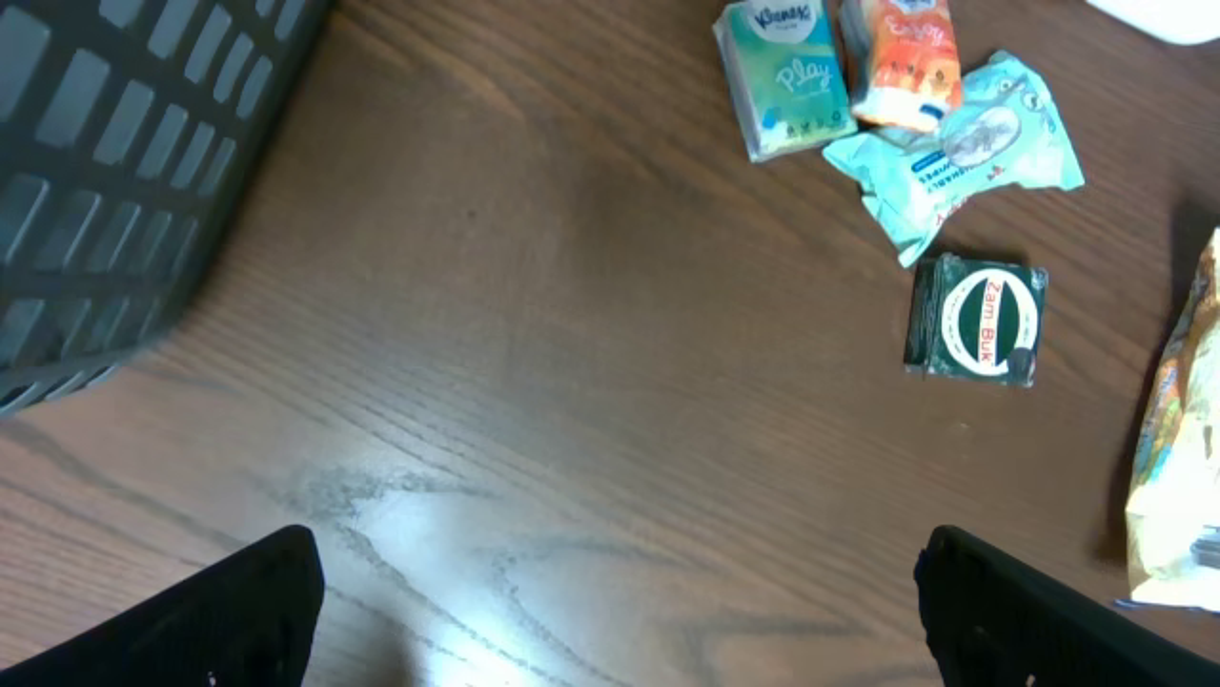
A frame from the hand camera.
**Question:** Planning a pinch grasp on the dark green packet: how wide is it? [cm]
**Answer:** 6.5cm.

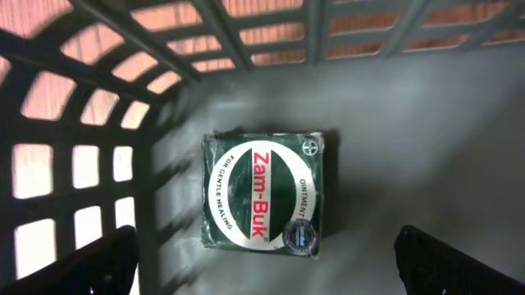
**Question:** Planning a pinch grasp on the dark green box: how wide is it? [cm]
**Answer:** 6.1cm.

